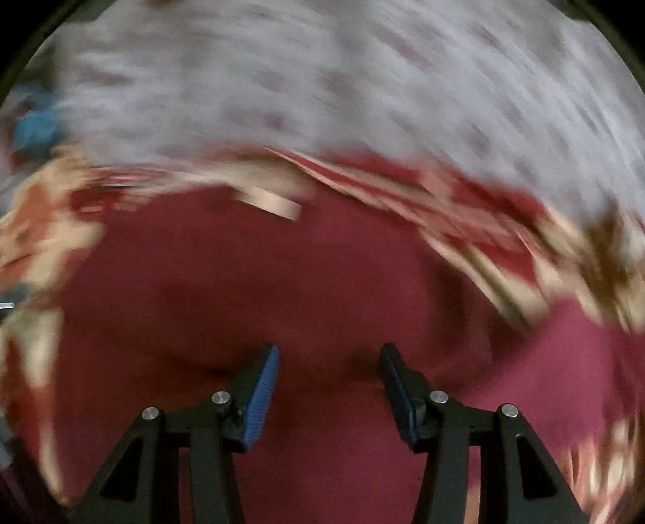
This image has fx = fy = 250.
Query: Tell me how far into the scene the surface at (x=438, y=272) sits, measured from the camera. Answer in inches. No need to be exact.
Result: 7 inches
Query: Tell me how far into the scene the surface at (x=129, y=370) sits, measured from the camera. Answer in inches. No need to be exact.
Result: 5 inches
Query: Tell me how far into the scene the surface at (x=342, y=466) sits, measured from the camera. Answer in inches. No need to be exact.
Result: 4 inches
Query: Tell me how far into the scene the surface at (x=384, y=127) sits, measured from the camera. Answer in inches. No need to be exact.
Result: 8 inches
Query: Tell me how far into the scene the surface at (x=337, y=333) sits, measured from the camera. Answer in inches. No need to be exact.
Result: 6 inches
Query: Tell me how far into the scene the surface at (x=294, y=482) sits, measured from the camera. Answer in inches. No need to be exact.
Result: 4 inches
